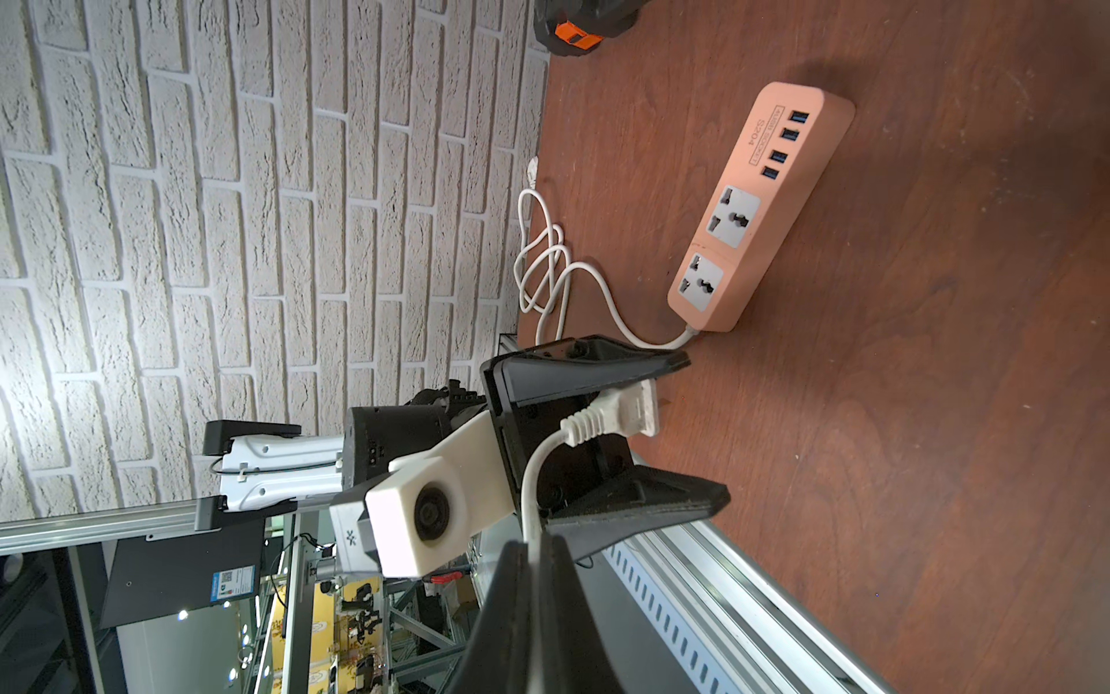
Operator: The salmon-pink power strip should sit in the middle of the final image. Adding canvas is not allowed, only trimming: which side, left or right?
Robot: left
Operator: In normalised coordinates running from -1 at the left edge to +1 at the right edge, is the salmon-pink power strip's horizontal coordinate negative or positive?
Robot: positive
